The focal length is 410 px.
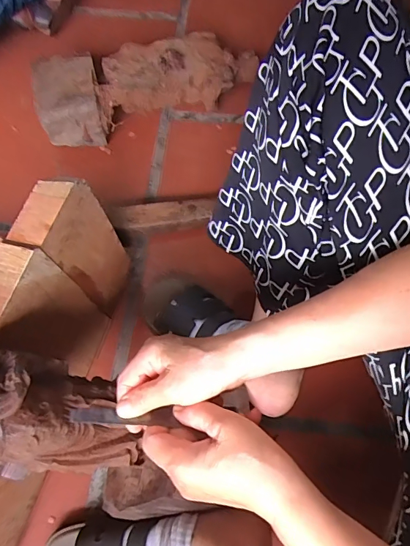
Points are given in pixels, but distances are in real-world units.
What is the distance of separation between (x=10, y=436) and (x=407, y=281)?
31.7cm

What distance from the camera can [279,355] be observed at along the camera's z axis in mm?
324

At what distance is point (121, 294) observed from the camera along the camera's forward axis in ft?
2.01

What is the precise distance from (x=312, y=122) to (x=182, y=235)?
33.6cm

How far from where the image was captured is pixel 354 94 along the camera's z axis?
319 millimetres

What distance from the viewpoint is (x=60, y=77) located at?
2.128 feet

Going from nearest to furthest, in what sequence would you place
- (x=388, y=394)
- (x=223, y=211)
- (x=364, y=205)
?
(x=364, y=205) < (x=388, y=394) < (x=223, y=211)

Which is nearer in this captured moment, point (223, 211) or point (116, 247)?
point (223, 211)

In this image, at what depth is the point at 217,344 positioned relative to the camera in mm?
324

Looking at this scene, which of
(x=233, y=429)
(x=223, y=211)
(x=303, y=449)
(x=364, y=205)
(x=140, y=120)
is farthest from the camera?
(x=140, y=120)

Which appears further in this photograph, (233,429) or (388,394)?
(388,394)

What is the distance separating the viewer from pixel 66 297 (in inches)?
18.42

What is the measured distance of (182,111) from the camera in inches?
29.34

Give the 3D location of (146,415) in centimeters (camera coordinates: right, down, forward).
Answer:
(-4.9, 11.9, 34.2)

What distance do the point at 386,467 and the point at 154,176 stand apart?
0.55 metres

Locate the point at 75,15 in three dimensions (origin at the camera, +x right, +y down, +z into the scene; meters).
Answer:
(-0.263, -0.522, 0.826)

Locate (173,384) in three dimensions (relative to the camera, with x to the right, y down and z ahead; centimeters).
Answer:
(-2.5, 8.6, 31.6)

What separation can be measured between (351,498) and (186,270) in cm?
37.7

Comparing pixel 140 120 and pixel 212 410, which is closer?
pixel 212 410

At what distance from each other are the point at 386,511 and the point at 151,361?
394mm

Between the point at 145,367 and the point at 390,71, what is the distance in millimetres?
305

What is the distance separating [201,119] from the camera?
0.75m

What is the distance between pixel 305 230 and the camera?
0.38m
